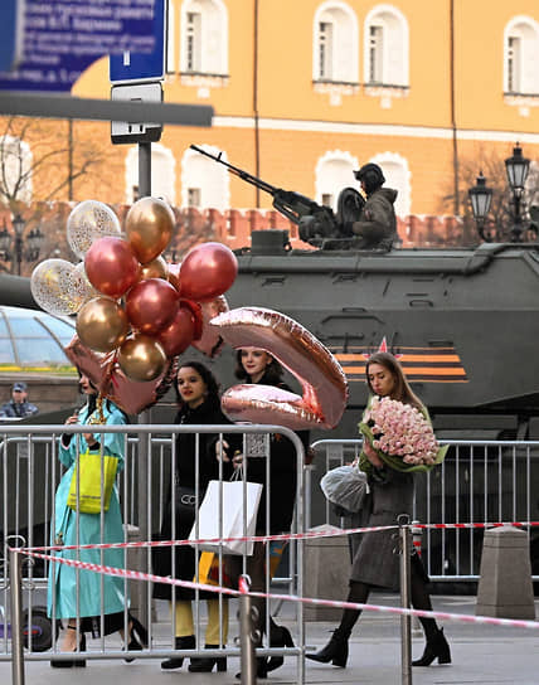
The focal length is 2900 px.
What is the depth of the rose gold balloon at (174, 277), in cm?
1573.9
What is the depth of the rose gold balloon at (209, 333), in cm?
1622.6
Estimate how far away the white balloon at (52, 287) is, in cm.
1692.6
